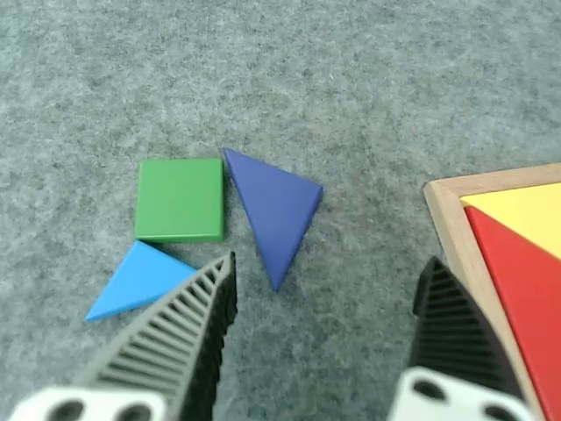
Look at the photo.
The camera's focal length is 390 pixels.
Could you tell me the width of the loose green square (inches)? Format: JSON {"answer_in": 1.4}
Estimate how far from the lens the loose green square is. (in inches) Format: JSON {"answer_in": 6.3}
